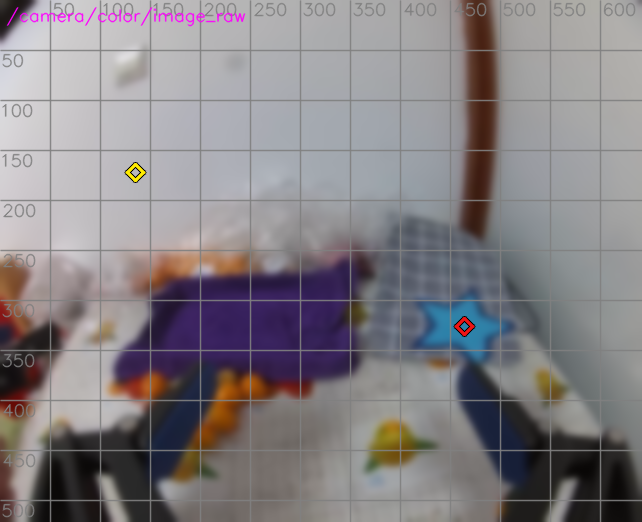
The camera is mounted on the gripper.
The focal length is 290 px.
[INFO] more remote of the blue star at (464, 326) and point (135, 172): point (135, 172)
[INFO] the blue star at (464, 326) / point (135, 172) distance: 75.7cm
